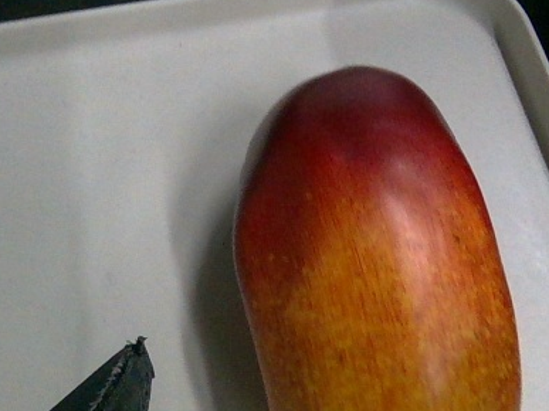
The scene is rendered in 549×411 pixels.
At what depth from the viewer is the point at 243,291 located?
0.413 feet

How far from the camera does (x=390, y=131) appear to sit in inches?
4.87

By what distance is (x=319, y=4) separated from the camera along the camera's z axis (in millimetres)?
210

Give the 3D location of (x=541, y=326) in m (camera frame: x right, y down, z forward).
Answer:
(0.078, 0.035, 0.159)

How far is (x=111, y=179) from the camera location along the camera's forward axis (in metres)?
0.190

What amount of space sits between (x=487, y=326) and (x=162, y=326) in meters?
0.096

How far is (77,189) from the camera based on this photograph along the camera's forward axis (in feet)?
0.622

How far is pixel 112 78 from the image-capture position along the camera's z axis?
8.09 inches

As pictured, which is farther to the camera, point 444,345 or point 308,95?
point 308,95

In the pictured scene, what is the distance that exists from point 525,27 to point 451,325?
0.128 meters

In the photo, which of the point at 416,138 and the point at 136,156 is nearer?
the point at 416,138

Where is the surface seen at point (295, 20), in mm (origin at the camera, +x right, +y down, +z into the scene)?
(8, -68, 210)

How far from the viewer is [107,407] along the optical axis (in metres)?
0.083

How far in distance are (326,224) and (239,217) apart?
26 millimetres

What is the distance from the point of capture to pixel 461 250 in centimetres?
11.2

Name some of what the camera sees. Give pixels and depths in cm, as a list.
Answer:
- mango [376, 292]: 10.7 cm

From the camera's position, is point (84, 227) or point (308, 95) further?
point (84, 227)
